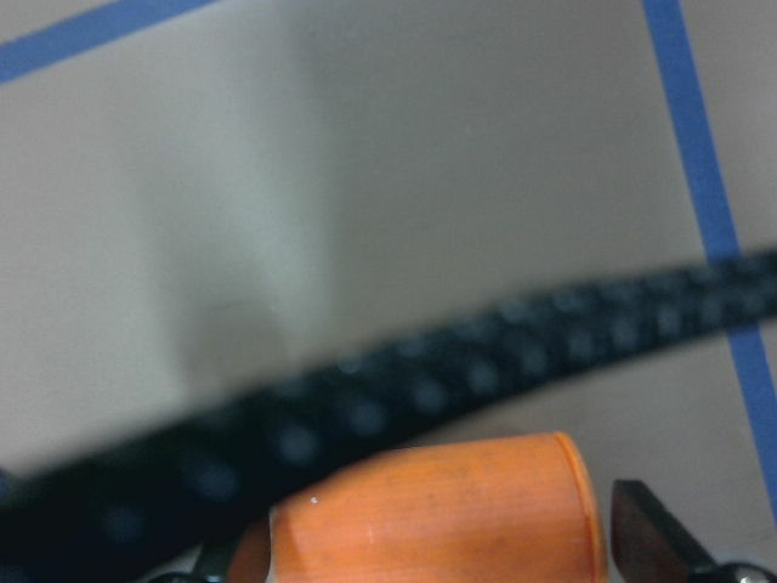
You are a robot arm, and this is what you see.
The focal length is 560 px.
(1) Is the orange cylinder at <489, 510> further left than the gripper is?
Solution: Nope
